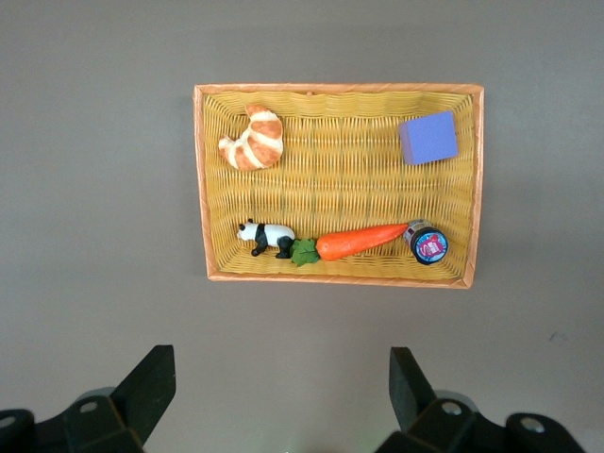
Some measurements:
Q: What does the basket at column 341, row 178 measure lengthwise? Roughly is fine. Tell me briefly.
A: That's around 40cm.
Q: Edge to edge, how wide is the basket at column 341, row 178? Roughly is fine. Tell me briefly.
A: About 28cm.
